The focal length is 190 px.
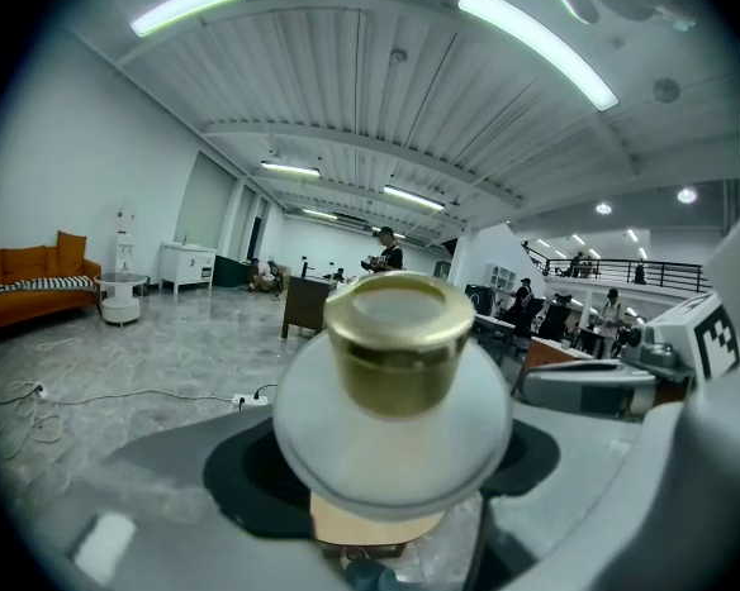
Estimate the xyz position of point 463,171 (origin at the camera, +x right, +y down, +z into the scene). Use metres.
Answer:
(1.276, -1.759, 2.242)

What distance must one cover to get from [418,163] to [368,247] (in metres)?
3.07

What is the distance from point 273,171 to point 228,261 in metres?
2.19

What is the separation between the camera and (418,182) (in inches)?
119.50

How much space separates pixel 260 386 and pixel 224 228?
4.22 meters

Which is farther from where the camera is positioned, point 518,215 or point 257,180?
point 257,180

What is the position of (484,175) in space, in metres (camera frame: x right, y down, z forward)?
(1.471, -1.596, 2.024)

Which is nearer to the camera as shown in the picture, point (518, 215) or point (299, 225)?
point (518, 215)

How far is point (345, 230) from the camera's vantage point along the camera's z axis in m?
5.18

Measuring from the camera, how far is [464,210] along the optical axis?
348.1 centimetres

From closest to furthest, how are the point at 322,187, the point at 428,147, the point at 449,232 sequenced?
the point at 428,147, the point at 322,187, the point at 449,232

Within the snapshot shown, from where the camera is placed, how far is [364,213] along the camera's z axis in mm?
5060

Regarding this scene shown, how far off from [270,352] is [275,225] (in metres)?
4.68

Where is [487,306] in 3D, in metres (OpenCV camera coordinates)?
(2.335, 0.221, 3.426)

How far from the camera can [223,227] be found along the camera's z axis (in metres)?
3.74

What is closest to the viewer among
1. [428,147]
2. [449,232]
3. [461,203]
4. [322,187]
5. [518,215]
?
[428,147]

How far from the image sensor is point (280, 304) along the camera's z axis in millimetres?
3484

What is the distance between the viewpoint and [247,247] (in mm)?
4752

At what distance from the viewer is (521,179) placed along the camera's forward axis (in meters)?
1.90

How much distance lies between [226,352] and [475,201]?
4.18m

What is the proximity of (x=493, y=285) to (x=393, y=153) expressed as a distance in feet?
13.07

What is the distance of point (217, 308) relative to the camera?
93.22 inches

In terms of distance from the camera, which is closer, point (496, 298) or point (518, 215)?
point (518, 215)
